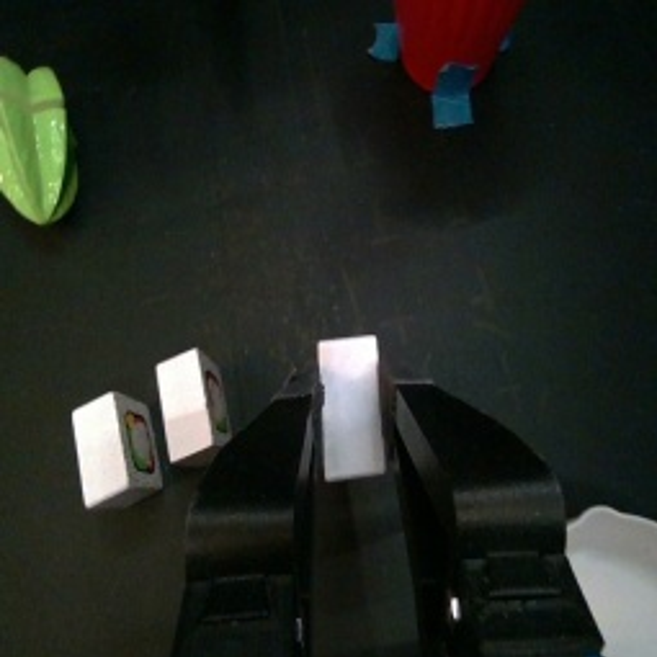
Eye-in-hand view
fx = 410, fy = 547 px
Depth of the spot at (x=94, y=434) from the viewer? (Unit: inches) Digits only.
7.4

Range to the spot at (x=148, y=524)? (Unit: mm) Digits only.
211

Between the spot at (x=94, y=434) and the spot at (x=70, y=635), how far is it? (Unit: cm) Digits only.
8.0

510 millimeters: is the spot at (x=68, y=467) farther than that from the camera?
no

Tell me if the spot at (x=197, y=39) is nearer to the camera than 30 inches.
yes

